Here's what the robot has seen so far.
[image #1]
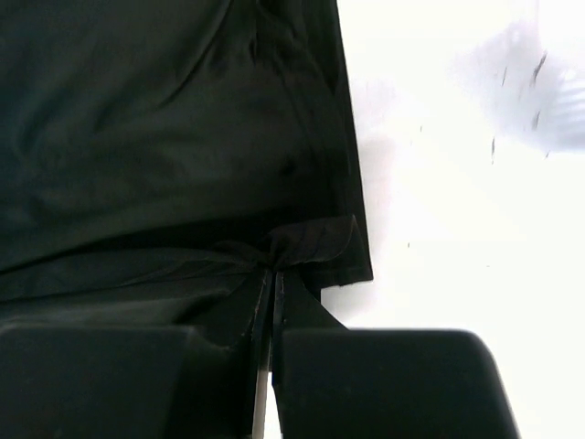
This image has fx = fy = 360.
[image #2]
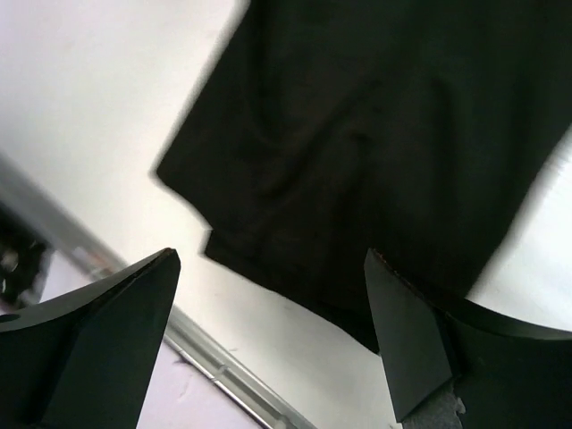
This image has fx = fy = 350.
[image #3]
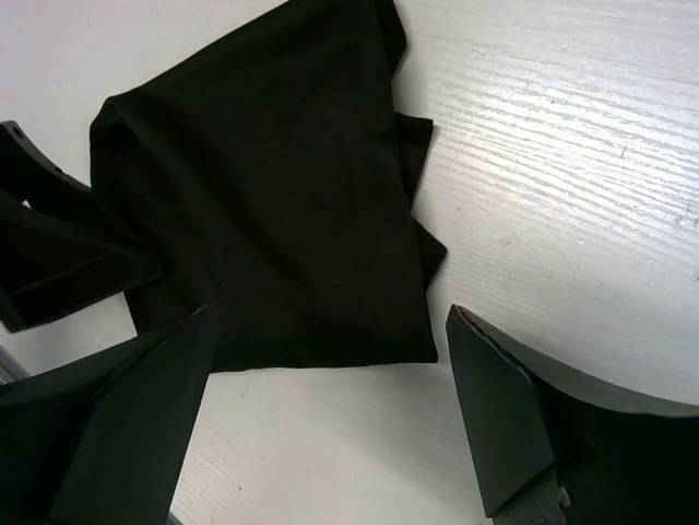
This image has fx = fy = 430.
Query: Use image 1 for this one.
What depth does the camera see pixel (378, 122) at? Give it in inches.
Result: The range from the camera to pixel (378, 122) is 7.1 inches.
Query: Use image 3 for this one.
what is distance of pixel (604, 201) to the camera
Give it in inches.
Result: The range from the camera to pixel (604, 201) is 7.4 inches.
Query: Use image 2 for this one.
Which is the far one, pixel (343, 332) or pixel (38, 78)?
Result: Of pixel (343, 332) and pixel (38, 78), the one sitting further away is pixel (38, 78).
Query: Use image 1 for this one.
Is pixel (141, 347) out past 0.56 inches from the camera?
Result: Yep.
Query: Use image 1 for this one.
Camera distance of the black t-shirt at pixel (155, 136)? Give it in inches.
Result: The black t-shirt at pixel (155, 136) has a depth from the camera of 6.9 inches.
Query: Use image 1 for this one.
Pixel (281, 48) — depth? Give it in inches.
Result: The distance between the lens and pixel (281, 48) is 6.4 inches.
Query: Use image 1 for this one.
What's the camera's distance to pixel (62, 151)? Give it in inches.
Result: The distance between the camera and pixel (62, 151) comes out to 6.8 inches.
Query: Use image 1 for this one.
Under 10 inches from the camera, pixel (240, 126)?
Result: Yep.
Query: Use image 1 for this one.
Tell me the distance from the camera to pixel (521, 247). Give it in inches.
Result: The distance between the lens and pixel (521, 247) is 8.2 inches.
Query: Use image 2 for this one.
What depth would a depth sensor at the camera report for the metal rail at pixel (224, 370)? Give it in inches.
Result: The metal rail at pixel (224, 370) sits 11.2 inches from the camera.
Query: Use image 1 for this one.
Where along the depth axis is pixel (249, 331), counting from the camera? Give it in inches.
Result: In camera coordinates, pixel (249, 331) has a depth of 2.9 inches.
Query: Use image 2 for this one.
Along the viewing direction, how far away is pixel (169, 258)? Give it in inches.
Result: The image puts pixel (169, 258) at a depth of 5.4 inches.
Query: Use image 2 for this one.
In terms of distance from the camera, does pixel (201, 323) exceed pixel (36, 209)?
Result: Nope.
